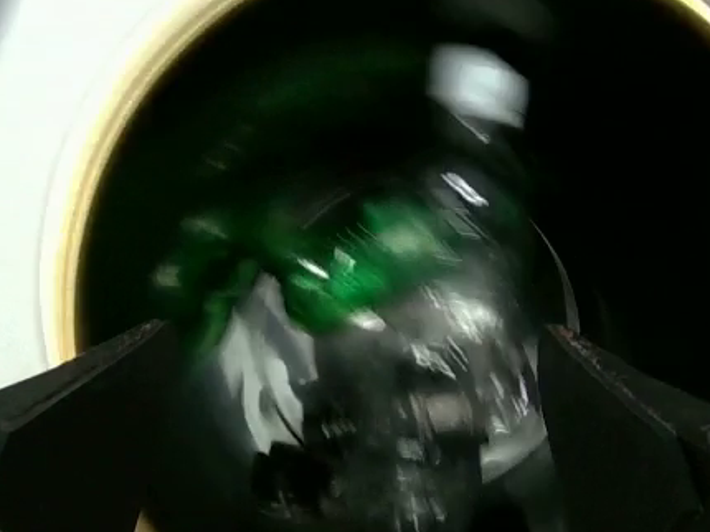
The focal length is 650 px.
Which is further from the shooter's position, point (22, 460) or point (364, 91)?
point (364, 91)

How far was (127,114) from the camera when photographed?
194 mm

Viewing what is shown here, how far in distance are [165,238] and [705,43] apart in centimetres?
18.8

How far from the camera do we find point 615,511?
9.8 centimetres

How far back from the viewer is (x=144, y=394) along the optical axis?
0.134 metres

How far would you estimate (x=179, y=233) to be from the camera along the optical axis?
242 mm

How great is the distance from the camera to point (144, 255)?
22.4 centimetres

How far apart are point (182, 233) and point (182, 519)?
10.3 cm

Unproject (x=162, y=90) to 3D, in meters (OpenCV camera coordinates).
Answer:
(-0.059, -0.054, 0.200)

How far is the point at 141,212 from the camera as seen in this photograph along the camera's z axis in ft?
0.712

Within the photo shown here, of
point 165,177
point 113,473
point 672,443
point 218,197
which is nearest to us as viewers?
point 672,443

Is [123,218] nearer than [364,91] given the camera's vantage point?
Yes

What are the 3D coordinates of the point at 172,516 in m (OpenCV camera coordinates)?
(-0.052, 0.072, 0.186)

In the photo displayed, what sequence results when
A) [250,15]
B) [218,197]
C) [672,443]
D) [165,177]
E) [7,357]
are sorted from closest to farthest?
[672,443] < [250,15] < [165,177] < [218,197] < [7,357]

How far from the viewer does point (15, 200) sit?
0.465 meters

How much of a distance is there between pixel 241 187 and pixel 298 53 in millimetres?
62

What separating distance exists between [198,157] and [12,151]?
30.7 centimetres

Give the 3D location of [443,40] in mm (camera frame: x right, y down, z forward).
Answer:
(33, -84, 240)

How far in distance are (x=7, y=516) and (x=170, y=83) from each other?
145 mm

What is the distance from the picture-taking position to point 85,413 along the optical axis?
0.108 meters

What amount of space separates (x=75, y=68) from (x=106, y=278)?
340 mm

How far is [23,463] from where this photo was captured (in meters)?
0.090

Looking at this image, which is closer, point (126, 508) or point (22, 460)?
point (22, 460)
